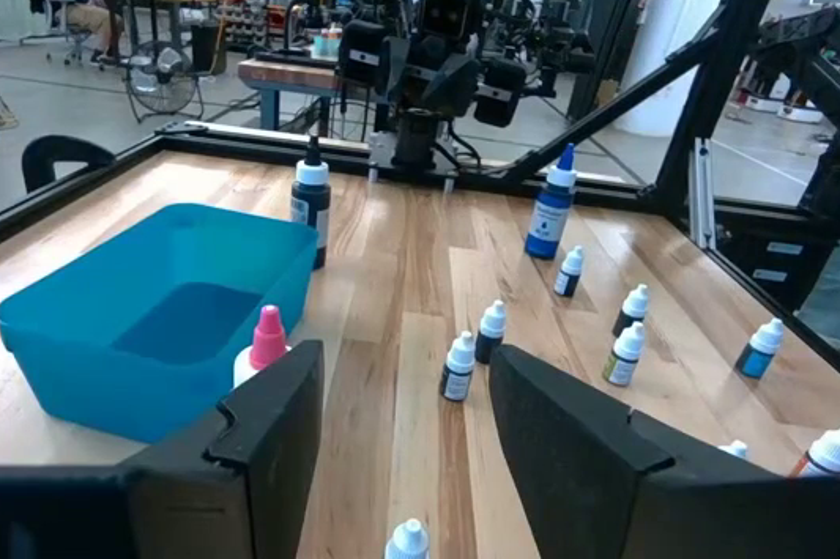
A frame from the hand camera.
**Question:** What's the sideways correction so the jaws line up with the food coloring bottles located at (x=460, y=367) in inches?
**Answer:** Probably 2 inches right.

**Question:** By how much should the gripper move forward to bring its tips level with the food coloring bottles located at (x=460, y=367) in inches?
**Answer:** Looks like 7 inches.

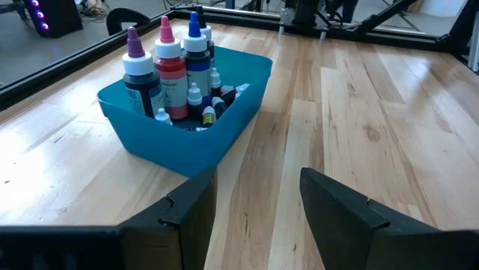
**Question:** What's the sideways correction so the jaws line up with the food coloring located at (x=171, y=68) in inches?
**Answer:** Probably 3 inches left.

**Question:** By how much should the gripper move forward to bring its tips level with the food coloring located at (x=171, y=68) in inches?
**Answer:** Looks like 7 inches.

